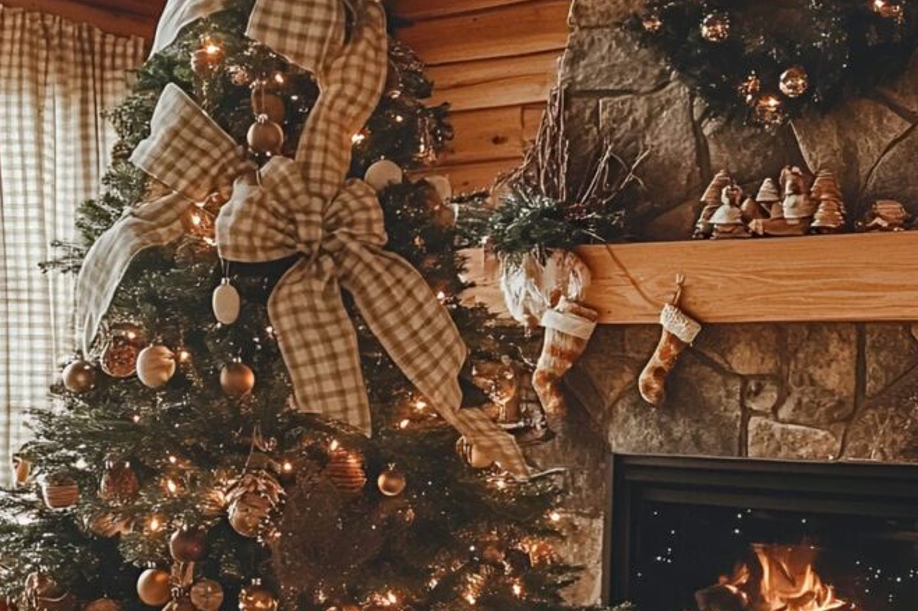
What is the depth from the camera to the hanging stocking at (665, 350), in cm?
359.4
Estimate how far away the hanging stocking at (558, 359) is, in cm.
372.7
